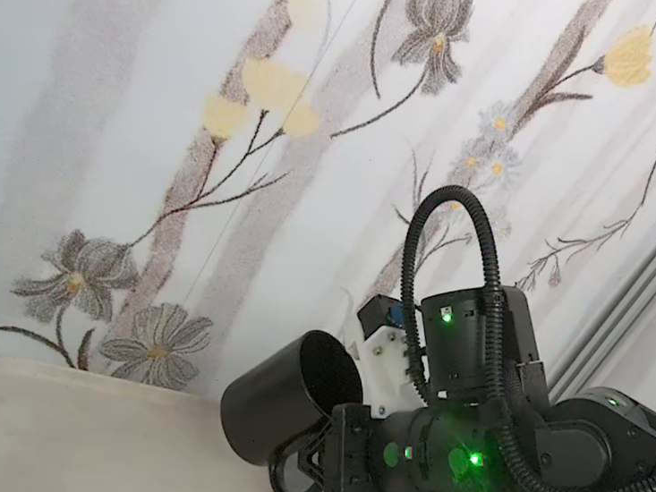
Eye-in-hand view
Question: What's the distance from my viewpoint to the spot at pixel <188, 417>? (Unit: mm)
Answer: 641 mm

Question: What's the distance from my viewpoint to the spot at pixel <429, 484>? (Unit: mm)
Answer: 376 mm

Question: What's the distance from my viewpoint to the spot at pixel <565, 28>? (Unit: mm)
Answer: 645 mm

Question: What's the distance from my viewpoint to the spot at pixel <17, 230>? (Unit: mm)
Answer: 583 mm

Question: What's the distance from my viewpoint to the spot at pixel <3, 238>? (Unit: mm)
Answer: 582 mm

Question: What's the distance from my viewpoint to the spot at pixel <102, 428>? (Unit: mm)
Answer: 574 mm

